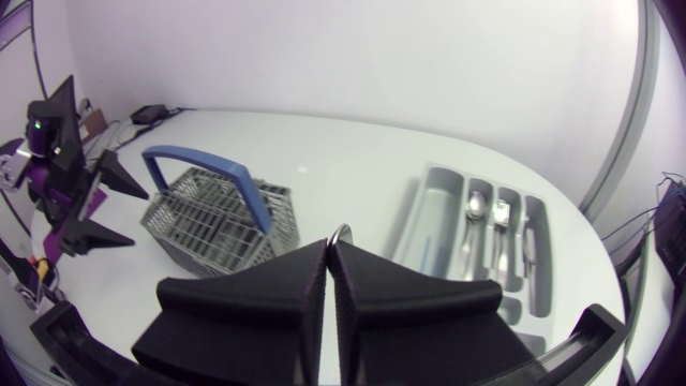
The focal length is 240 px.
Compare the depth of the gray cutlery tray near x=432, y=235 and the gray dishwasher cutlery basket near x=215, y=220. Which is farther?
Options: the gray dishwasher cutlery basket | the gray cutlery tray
the gray cutlery tray
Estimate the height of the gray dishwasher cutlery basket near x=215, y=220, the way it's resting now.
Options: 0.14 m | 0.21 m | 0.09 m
0.21 m
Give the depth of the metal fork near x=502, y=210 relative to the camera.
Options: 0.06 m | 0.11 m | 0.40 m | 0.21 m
0.40 m
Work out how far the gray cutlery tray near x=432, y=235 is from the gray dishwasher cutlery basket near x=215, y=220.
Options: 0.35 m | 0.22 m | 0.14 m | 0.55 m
0.35 m
